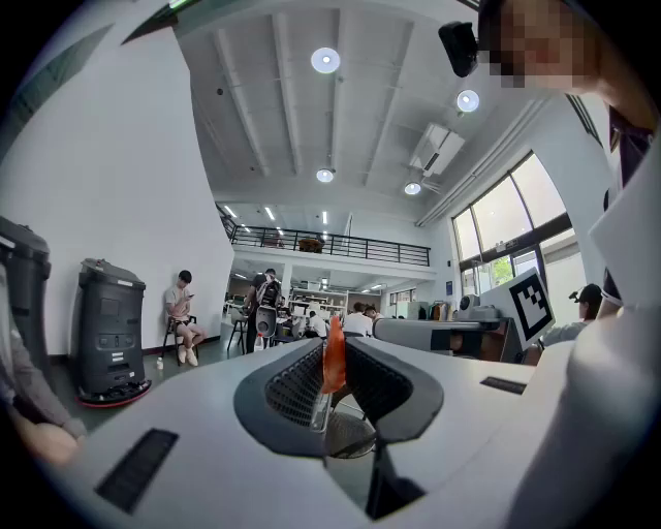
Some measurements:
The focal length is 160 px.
### When you look at this picture and think about how far things are from the camera, which would you say is nearer, the spot at (419, 206) or the spot at (199, 266)?
the spot at (199, 266)

### The spot at (457, 151) — depth?
about 3.20m

### How far is the spot at (391, 205) from me, looking through this camera?
about 6.28m

### Tell me how far into the scene the spot at (235, 349) sits, measured from the camera.
about 2.63m

### Range to the spot at (258, 320)?
about 2.08m

